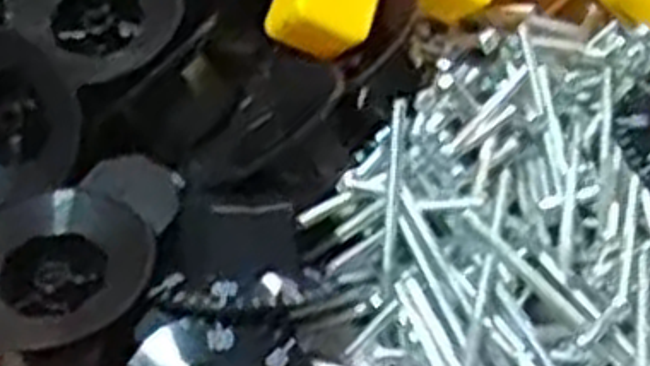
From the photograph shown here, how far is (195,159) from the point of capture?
13.36 inches

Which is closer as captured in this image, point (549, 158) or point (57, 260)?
point (57, 260)

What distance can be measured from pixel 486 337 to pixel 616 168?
7.2 cm

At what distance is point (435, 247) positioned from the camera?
313 millimetres

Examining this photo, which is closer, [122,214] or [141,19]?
[122,214]

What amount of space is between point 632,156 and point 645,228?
0.080ft

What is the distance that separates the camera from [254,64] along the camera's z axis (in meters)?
0.368

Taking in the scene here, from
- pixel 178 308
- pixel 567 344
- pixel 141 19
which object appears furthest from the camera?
pixel 141 19

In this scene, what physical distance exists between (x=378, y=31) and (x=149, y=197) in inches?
3.19

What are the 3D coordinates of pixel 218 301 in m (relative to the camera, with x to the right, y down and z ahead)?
(-0.025, 0.027, 0.284)

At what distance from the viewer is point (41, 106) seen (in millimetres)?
338

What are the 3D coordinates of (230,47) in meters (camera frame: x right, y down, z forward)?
(-0.028, -0.041, 0.368)

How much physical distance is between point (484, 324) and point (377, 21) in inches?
3.64

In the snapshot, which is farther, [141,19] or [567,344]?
[141,19]

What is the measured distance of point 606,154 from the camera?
1.149ft

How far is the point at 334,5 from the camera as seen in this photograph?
33.4cm

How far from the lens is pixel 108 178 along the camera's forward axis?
31.8 cm

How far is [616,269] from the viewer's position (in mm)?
321

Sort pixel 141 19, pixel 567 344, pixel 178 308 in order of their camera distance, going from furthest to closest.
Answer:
pixel 141 19
pixel 567 344
pixel 178 308

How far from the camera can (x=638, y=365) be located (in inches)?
12.20

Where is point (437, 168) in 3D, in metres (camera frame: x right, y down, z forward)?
(0.029, -0.004, 0.320)

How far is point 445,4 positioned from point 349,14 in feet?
0.113

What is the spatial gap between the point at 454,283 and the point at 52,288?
0.100m
